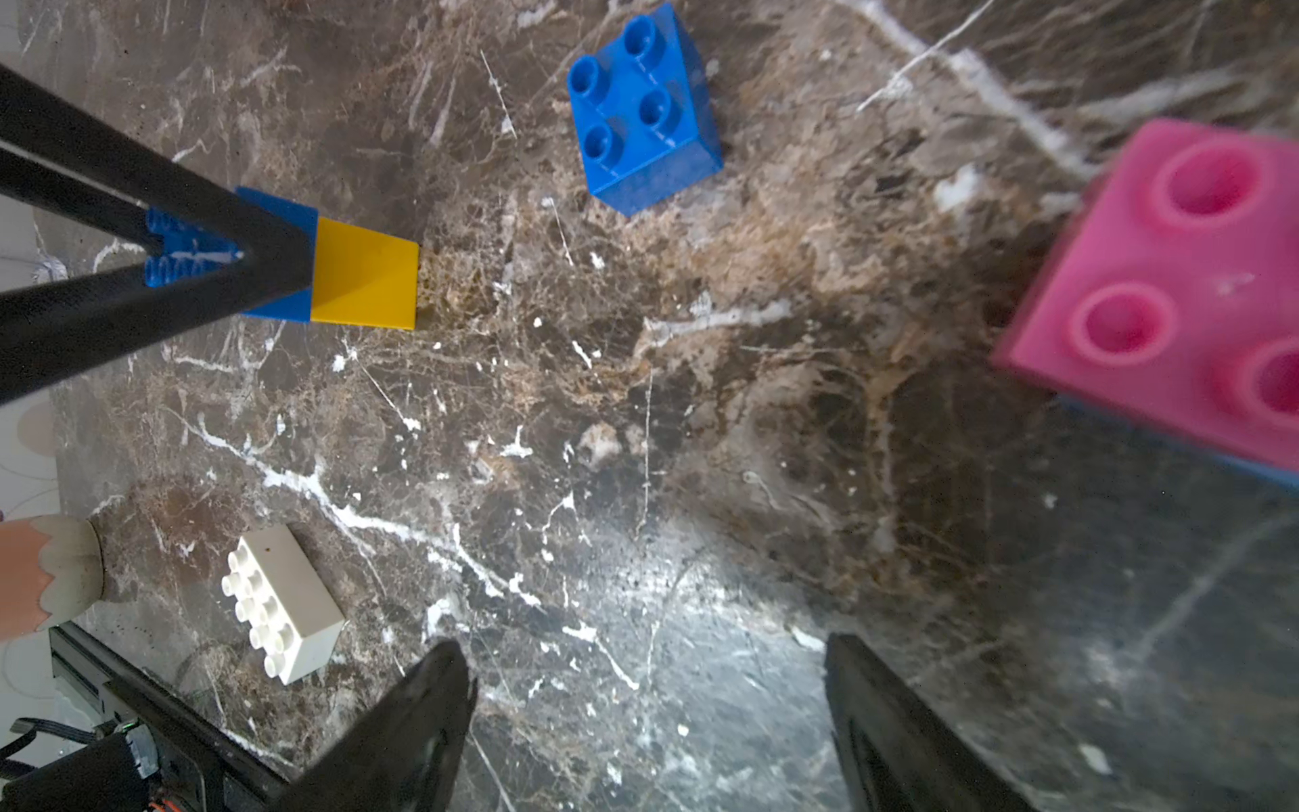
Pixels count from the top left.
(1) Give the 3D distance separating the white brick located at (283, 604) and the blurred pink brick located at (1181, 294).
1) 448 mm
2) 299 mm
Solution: 2)
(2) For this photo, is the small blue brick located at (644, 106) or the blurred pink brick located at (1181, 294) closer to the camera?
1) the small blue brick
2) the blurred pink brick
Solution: 2)
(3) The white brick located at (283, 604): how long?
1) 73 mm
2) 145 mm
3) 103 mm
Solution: 1)
